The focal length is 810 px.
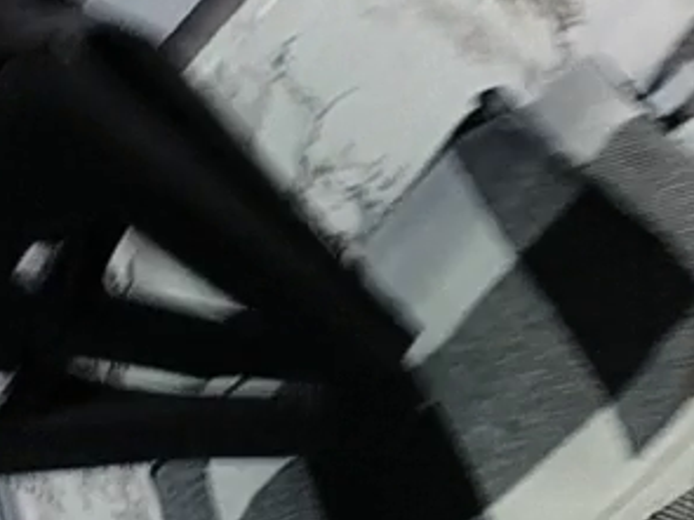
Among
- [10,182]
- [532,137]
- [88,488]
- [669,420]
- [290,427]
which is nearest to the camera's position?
[10,182]

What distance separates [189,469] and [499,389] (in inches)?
4.25

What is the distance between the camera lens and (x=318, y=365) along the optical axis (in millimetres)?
124

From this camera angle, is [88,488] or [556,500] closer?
[556,500]

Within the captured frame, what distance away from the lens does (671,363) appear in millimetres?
160

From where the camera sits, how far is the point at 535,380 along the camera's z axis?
180mm

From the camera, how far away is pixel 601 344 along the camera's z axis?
0.562 ft

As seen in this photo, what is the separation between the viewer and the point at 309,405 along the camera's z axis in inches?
5.06

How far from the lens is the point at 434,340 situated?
0.654 feet

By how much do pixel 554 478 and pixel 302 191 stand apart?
0.536 ft

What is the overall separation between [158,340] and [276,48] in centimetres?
23.6

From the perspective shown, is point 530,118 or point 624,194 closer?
point 624,194

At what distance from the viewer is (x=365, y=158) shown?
11.43 inches

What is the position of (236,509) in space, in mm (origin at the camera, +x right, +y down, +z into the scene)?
(-31, 70, 221)

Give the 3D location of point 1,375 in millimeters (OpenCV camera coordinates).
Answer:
(-52, 17, 114)

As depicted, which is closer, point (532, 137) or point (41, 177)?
point (41, 177)

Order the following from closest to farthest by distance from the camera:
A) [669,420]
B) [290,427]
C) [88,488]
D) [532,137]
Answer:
[290,427]
[669,420]
[532,137]
[88,488]

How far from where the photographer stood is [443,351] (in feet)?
0.65

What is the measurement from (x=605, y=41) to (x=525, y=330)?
11.7cm

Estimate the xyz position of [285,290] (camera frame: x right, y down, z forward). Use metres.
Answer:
(-0.009, 0.004, 0.117)

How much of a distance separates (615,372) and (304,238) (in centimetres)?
7.6

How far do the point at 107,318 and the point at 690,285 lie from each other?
116 mm

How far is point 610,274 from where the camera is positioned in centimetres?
17.3
